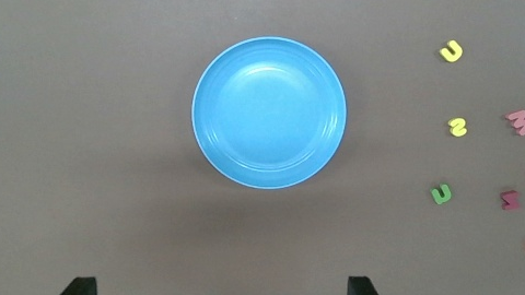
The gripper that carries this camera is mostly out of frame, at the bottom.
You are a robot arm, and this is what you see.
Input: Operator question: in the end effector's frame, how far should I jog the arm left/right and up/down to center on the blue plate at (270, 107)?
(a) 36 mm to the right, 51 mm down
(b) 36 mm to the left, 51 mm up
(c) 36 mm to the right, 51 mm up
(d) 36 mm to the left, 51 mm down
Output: (c)
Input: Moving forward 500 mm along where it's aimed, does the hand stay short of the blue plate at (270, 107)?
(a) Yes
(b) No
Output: (b)
